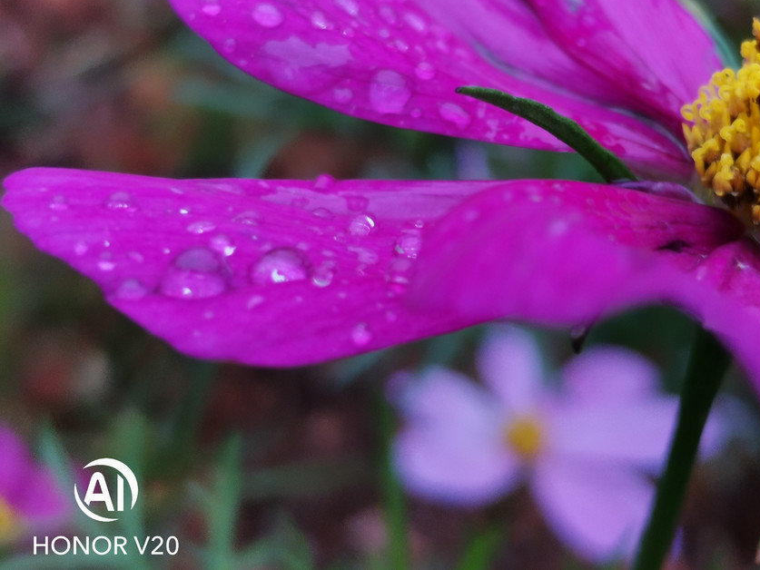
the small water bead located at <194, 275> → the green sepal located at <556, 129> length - 0.021 metres
